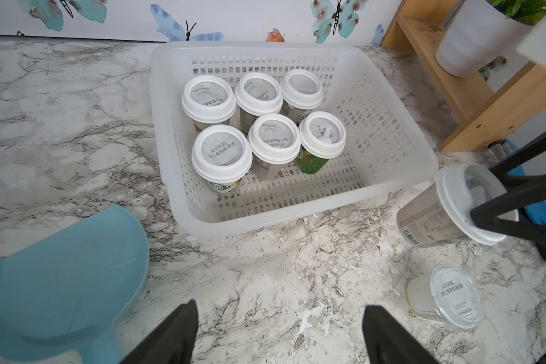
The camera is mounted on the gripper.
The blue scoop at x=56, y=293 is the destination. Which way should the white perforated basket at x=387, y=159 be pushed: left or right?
left
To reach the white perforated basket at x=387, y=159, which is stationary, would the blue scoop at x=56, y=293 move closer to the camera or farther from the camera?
farther
